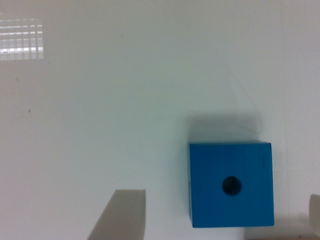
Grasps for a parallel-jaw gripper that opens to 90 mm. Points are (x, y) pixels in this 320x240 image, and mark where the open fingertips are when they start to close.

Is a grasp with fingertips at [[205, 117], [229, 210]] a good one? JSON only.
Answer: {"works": false, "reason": "finger_hits_object"}

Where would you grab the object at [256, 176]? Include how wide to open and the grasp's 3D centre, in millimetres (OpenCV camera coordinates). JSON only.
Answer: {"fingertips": [[176, 181], [276, 179]], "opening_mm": 90, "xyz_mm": [60, 55, 279]}

